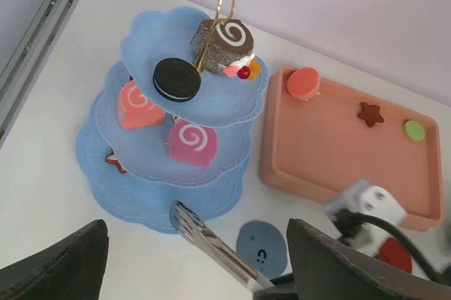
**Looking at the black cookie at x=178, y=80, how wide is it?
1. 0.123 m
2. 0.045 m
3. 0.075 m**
2

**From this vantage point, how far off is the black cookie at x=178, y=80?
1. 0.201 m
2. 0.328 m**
2

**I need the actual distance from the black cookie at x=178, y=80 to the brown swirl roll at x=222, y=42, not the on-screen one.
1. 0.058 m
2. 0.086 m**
1

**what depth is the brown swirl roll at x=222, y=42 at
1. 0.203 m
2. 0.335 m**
2

